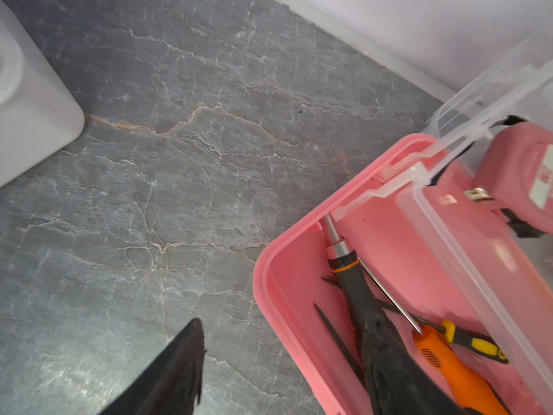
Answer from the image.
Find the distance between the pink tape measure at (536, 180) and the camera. 13.4 centimetres
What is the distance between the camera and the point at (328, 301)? 20.6 centimetres
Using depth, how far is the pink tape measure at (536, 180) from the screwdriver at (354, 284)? 12.7 centimetres
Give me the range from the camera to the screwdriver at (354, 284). 18.5 centimetres
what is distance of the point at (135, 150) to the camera 21.0 centimetres
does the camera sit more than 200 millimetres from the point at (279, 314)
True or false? False
